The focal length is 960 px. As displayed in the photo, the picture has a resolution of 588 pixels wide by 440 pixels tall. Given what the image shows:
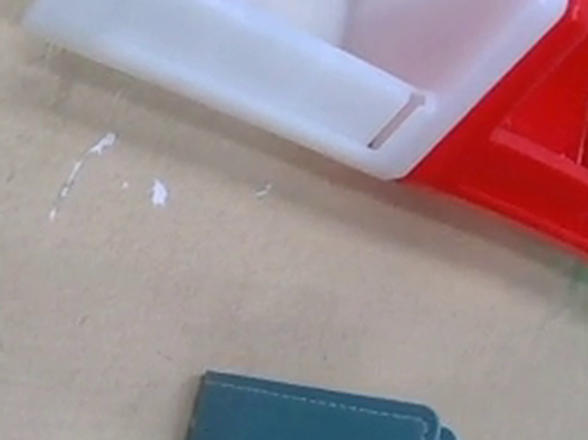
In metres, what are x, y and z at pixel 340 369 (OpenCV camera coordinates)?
(0.015, 0.049, 0.313)

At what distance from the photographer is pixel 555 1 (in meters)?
0.260

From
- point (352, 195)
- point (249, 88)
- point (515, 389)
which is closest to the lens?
point (249, 88)

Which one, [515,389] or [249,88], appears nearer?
[249,88]

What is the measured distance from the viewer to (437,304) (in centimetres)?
34.1

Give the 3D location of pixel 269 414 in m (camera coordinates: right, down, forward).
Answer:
(-0.007, 0.052, 0.256)

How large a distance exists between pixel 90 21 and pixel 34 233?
0.059 metres

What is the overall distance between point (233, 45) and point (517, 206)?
0.117m

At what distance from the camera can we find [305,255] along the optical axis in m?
0.307

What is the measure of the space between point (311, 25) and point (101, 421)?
13.9 centimetres

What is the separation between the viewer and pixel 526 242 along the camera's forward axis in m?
0.371

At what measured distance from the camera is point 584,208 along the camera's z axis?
0.326 metres

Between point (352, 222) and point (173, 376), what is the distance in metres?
0.082

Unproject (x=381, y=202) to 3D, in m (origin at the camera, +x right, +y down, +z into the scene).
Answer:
(0.028, -0.005, 0.327)

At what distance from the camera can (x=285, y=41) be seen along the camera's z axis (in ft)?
0.816

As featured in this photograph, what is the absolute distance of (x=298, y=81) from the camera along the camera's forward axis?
0.258m

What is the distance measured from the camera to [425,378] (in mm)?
337

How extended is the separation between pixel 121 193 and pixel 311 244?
0.069 metres

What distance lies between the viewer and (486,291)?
0.357 m

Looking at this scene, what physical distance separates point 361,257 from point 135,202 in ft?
0.279

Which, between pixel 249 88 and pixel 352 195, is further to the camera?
pixel 352 195

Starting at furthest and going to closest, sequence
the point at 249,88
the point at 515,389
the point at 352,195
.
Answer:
1. the point at 515,389
2. the point at 352,195
3. the point at 249,88
